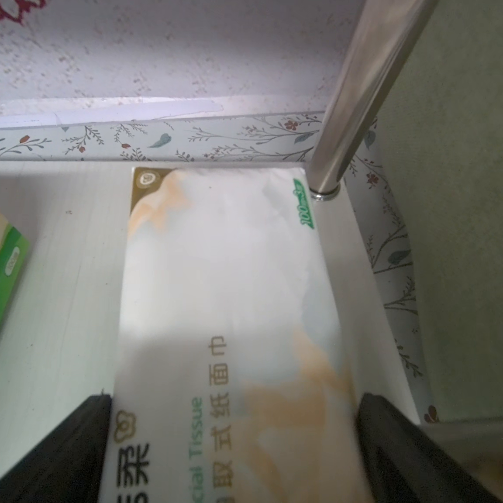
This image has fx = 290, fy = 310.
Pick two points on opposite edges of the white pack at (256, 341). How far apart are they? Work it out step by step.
Physical size: about 7.8 cm
Edge pixels: (119, 341), (344, 341)
Apparent size = 344 - 119 = 225 px
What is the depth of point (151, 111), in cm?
35.4
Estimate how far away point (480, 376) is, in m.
0.127
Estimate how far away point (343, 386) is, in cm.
9.6
